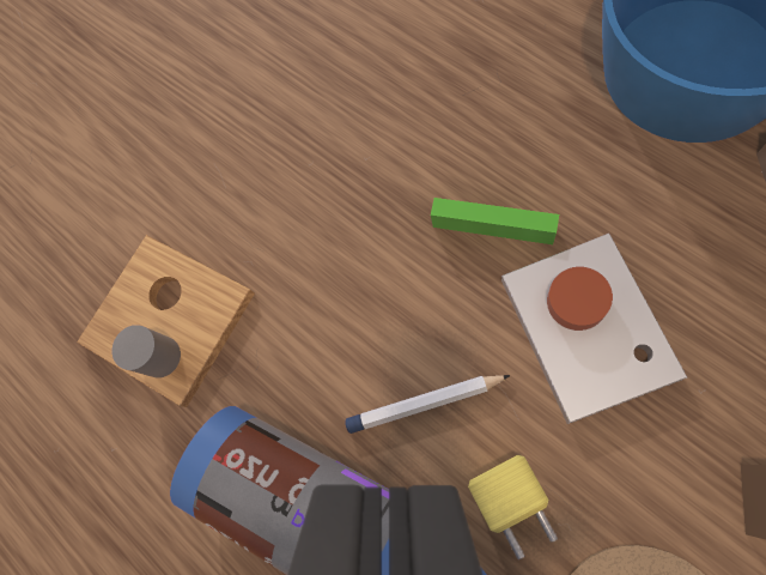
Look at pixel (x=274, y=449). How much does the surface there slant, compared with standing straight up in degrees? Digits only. 41
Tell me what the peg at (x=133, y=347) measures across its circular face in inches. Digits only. 1.0
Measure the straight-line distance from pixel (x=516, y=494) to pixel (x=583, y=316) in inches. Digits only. 3.9
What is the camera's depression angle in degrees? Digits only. 71
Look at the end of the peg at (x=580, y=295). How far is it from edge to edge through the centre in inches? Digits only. 1.3
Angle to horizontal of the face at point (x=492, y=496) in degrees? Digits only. 1
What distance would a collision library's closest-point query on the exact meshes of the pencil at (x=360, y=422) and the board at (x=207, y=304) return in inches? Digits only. 3.7
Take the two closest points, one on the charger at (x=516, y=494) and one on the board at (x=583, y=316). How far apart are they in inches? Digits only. 1.2
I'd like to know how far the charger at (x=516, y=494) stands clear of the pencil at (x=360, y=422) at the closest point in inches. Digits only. 1.5
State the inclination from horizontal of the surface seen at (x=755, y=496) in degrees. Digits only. 90
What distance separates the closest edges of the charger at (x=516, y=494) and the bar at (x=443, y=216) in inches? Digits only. 5.0
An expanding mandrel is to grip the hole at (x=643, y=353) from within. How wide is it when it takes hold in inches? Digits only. 0.4
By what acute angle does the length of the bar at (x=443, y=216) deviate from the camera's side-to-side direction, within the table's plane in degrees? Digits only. 13
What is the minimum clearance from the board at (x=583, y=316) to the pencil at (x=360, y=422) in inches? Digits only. 0.7
